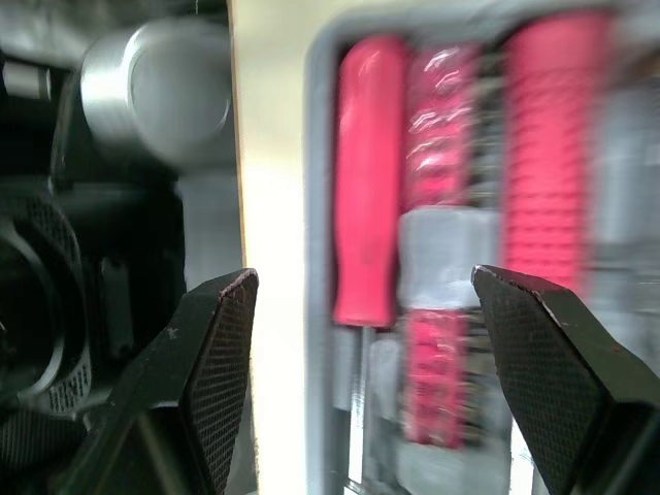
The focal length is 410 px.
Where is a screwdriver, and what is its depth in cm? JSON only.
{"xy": [372, 71], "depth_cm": 12.5}
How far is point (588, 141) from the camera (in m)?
0.115
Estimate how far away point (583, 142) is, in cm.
11.5
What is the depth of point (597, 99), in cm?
11.3
